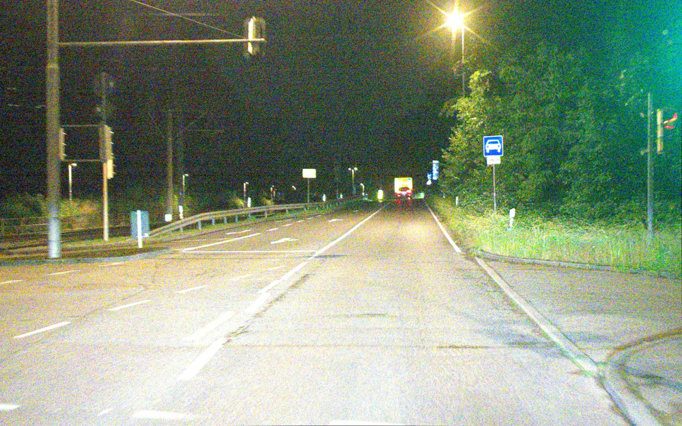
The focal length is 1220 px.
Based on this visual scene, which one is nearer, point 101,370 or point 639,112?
point 101,370

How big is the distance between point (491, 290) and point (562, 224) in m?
11.1

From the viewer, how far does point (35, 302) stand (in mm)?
17759

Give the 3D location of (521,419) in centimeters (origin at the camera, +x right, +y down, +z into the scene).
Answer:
(130, 150, 868)

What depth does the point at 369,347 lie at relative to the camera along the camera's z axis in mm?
12631

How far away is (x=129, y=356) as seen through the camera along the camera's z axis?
11750 mm

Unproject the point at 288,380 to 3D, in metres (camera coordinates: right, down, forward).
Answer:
(-0.42, 1.42, 10.15)

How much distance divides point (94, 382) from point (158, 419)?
5.96 feet

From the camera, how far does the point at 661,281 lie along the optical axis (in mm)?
22700

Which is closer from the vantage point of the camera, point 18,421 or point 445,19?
point 18,421

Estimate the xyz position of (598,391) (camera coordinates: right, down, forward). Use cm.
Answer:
(209, 146, 980)

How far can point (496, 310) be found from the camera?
1656 centimetres

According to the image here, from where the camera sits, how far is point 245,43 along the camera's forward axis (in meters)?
29.7

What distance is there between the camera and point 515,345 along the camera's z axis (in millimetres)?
12811

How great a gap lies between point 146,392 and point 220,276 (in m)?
14.0

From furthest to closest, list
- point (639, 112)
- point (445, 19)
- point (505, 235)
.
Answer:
point (445, 19) > point (639, 112) > point (505, 235)

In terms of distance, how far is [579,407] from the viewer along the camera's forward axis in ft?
29.9

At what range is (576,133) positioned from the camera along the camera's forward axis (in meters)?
34.1

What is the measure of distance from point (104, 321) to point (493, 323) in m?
4.78

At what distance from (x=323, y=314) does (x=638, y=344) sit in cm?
483

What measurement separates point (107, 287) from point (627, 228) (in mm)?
11728

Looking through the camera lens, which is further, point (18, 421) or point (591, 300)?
point (591, 300)

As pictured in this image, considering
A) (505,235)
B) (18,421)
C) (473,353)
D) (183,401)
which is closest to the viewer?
(18,421)
